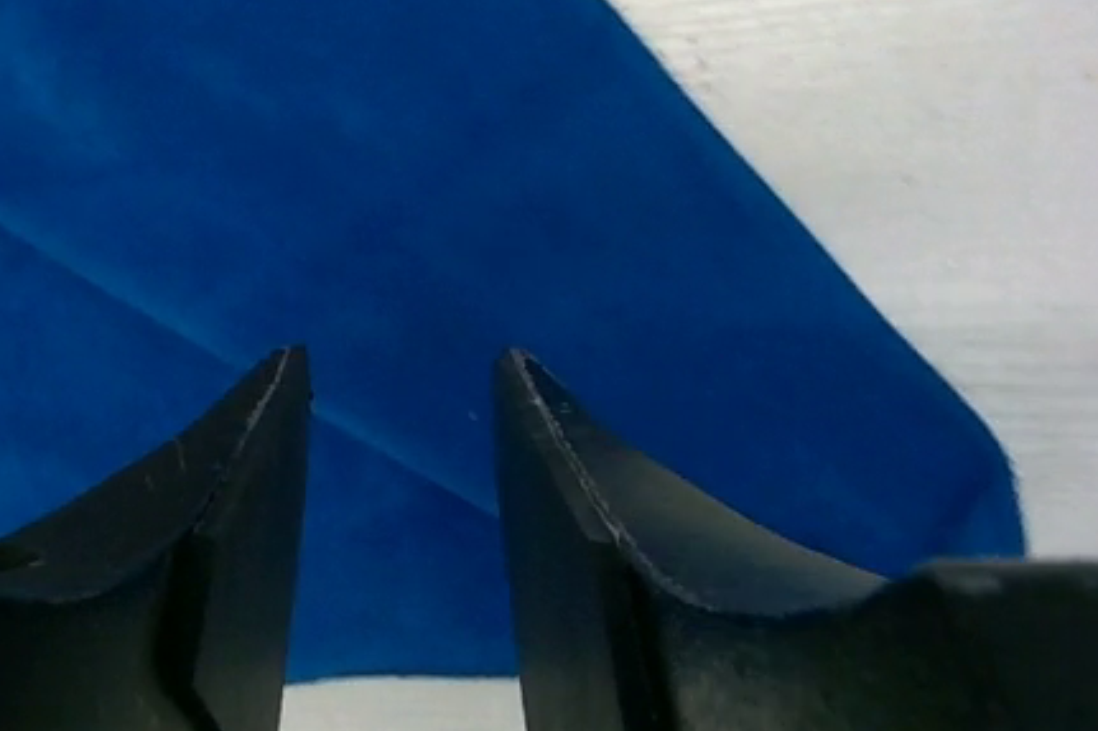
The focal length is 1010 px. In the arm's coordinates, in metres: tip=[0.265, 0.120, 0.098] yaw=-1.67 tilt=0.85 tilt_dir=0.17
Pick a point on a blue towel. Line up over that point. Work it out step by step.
Blue towel: at (123, 70)
Spot straight below the gripper: (504, 308)
Gap right in the picture ~ -0.093 m
Gap up in the picture ~ 0.055 m
Picture right, in the arm's axes = (cos(yaw), sin(yaw)) = (cos(-1.67), sin(-1.67)) = (-0.099, -0.995)
Picture up, in the arm's axes = (-sin(yaw), cos(yaw)) = (0.995, -0.099)
Move = gap right * picture right + gap up * picture up = -0.093 * (-0.099, -0.995) + 0.055 * (0.995, -0.099) = (0.064, 0.087) m
New position = tip + move = (0.265, 0.120) + (0.064, 0.087) = (0.329, 0.207) m
Distance to move = sqrt(0.064**2 + 0.087**2) = 0.108 m
Lined up to begin with (within 0.02 m)? 0.108 >= 0.02, so no
